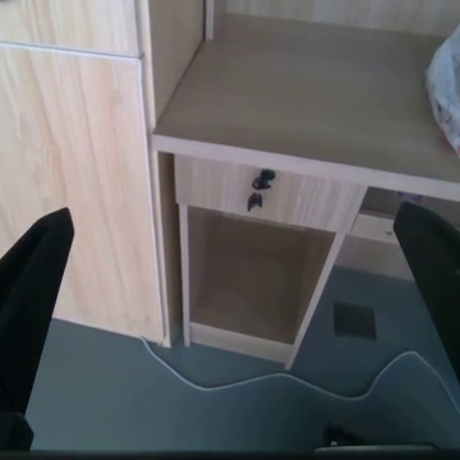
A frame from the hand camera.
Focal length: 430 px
From one end to the other, the keyed drawer @ 304,202 is roughly 10.4 inches.
The keyed drawer @ 304,202 appears at a camera distance of 24.7 inches.
